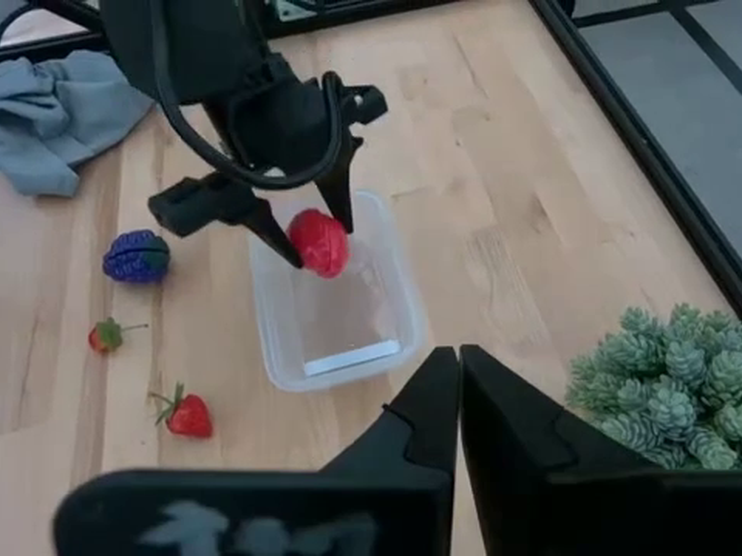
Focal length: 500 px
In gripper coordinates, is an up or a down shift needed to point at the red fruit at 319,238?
down

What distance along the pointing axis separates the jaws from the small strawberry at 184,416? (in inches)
8.8 inches

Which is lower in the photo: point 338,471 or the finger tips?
point 338,471

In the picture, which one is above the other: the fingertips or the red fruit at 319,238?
the red fruit at 319,238

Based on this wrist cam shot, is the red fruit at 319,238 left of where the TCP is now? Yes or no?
yes

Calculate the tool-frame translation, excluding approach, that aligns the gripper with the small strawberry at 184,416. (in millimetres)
left 179 millimetres and down 175 millimetres

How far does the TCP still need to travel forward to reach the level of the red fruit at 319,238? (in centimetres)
27.2 centimetres

